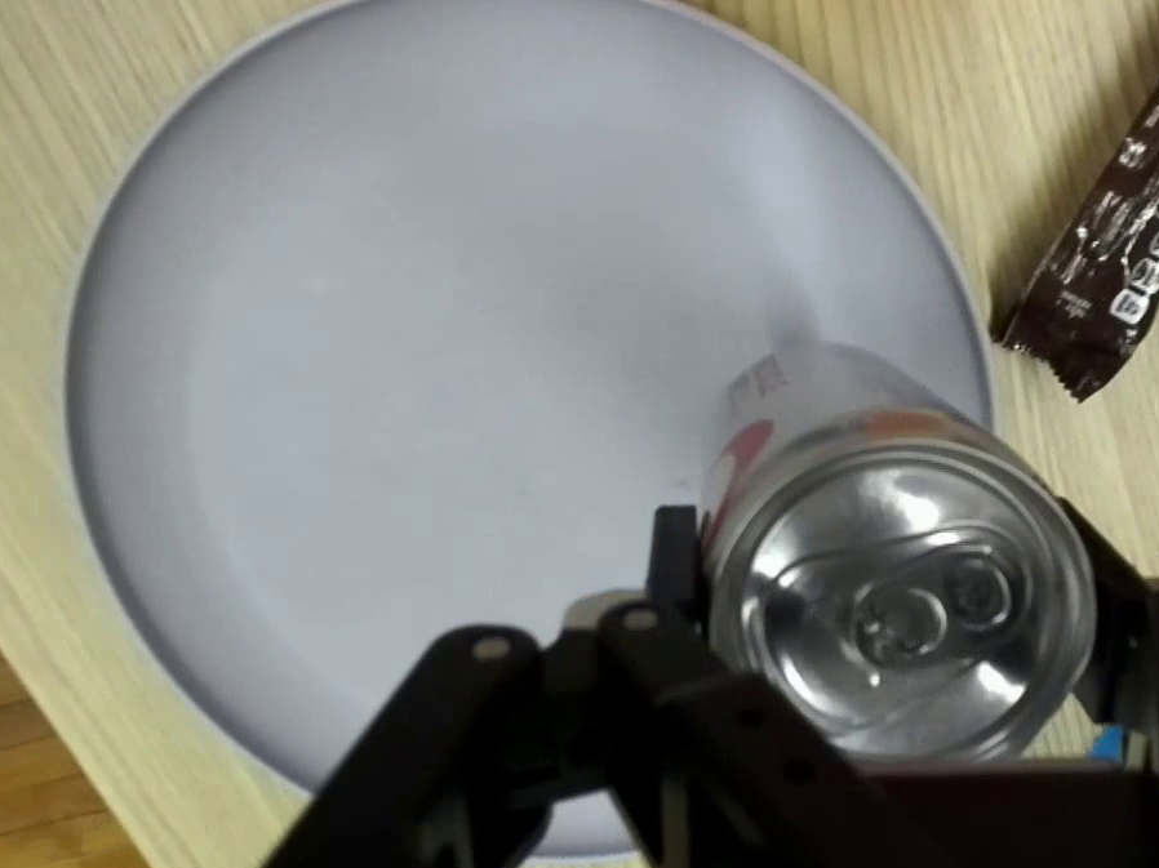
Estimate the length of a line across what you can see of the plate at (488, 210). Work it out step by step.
Real size: about 24.4 cm
Edges: (87, 523), (845, 110)
Size in the image = sqrt((845 - 87)^2 + (523 - 110)^2) = 863 px
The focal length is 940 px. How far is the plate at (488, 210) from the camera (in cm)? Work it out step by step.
Distance = focal length * real size / size in the image = 940 * 24.4 / 863 = 26.6 cm
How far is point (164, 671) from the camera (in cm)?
28.9
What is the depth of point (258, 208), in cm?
25.6
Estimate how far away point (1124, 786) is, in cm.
9.1
